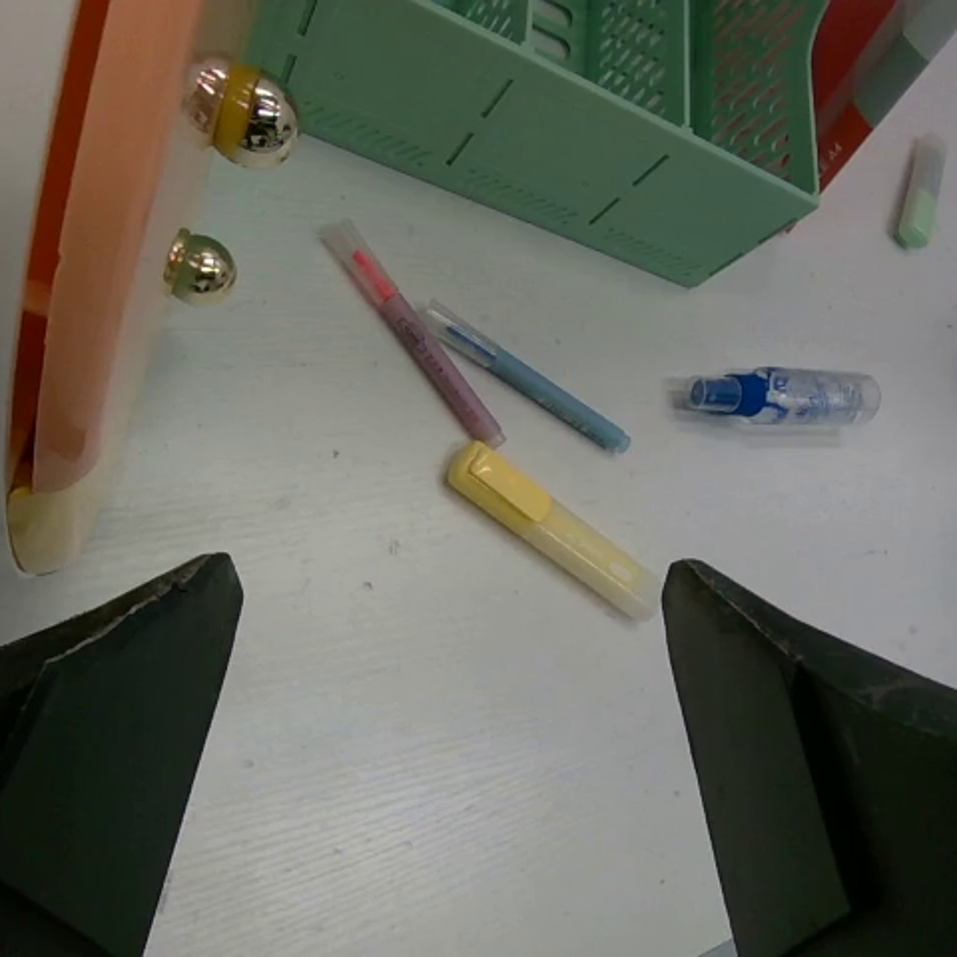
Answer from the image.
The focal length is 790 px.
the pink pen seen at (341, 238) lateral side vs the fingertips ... left
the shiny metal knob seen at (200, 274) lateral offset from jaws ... left by 0.08 m
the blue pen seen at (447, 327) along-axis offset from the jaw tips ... 0.20 m
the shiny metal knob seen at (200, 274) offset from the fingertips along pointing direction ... 0.13 m
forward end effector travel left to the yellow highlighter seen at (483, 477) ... 0.13 m
